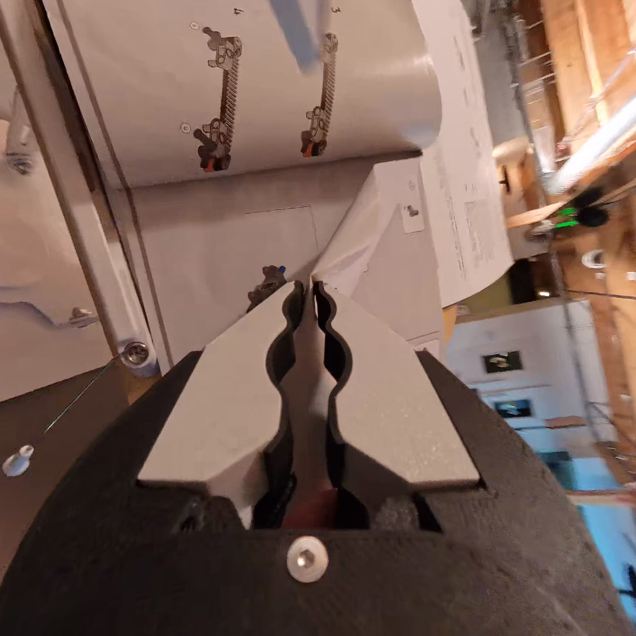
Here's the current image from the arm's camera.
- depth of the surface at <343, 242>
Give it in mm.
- 184 mm.
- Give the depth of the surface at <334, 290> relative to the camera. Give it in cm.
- 12.3 cm.
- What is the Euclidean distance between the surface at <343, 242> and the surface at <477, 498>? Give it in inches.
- 5.6 in.
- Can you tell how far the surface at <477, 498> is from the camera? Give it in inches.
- 2.4 in.
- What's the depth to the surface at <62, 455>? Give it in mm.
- 286 mm.
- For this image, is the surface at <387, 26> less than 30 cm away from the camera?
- Yes.
